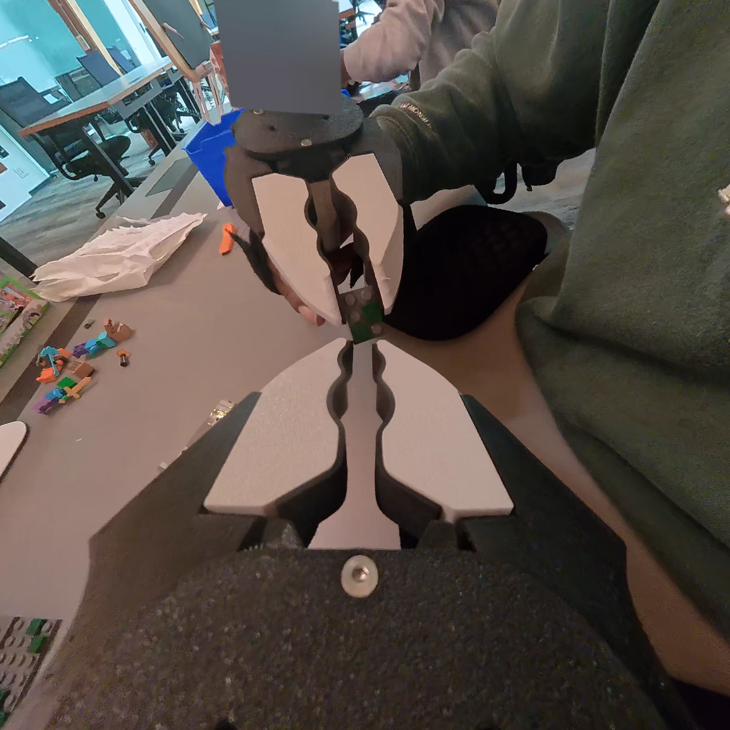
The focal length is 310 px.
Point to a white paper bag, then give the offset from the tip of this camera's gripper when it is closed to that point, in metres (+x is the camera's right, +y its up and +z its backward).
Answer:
(118,253), offset (-0.354, 0.152, -0.298)

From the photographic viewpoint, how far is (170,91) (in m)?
3.622

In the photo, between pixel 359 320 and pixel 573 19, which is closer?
pixel 359 320

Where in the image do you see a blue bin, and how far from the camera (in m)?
(209, 158), 0.505 m

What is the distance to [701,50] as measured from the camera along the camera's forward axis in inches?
5.00

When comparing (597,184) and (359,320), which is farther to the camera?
(597,184)

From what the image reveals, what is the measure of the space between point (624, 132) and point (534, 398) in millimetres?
156

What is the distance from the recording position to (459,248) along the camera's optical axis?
303 millimetres

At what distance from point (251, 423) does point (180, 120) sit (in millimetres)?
6276

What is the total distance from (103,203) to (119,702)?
13.950 ft

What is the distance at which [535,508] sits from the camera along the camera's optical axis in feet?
0.209

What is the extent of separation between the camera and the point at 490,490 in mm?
67

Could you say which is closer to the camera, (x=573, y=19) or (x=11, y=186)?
(x=573, y=19)

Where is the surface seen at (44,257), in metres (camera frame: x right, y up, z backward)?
(-2.825, 0.947, -2.701)

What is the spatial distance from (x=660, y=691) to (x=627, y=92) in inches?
9.32

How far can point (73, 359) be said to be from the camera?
384 mm

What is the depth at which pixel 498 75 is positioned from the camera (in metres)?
0.269

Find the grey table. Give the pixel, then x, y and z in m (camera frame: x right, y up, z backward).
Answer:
(189, 335), at (-0.204, 0.034, -0.356)

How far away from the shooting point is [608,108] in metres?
0.196

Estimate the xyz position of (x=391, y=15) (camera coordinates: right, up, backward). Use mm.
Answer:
(62, 814, -714)
